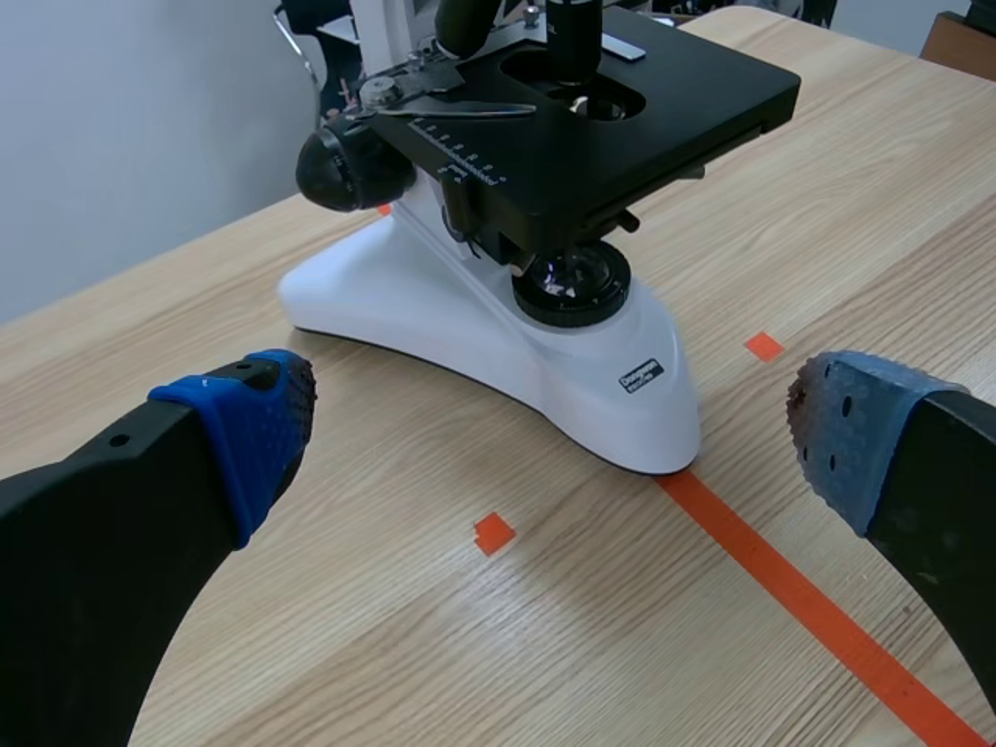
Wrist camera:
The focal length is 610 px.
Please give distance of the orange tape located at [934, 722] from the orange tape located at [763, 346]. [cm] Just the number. 21.9
